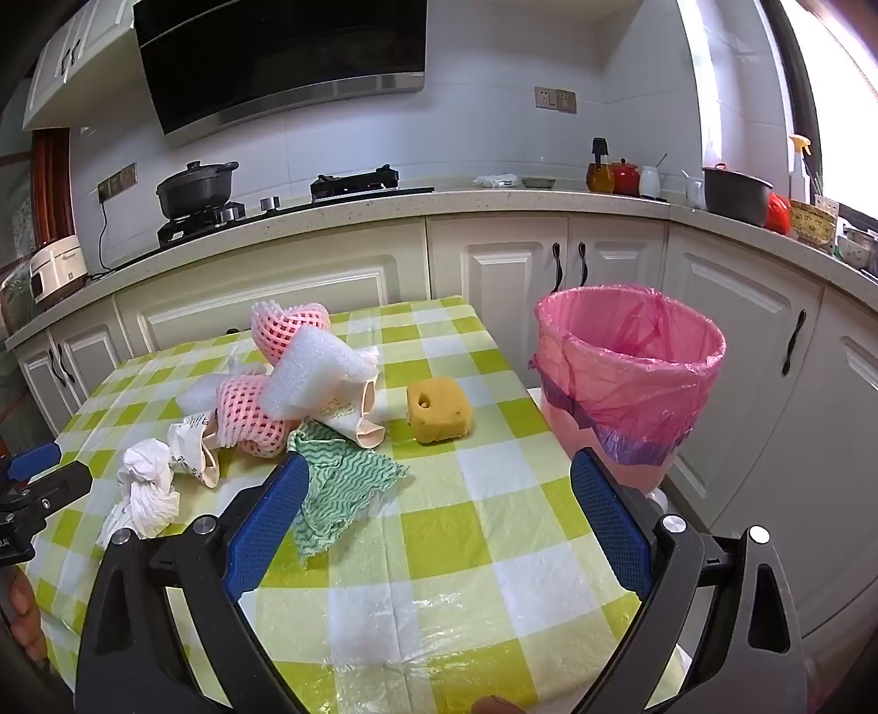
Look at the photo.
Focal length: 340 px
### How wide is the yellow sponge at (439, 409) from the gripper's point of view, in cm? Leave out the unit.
5.6

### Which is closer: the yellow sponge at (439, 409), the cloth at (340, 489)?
cloth

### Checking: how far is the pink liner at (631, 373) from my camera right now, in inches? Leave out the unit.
10.3

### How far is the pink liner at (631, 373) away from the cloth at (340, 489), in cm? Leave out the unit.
25.8

